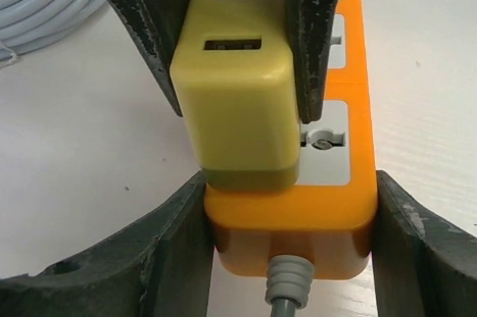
If a tool must reach the orange plastic socket strip from the side facing the yellow plug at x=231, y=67, is that left or right, from the camera's view? -> left
To move the yellow plug onto the spot of the orange plastic socket strip by the shortest path, which way does it go in the image, left or right? -> right
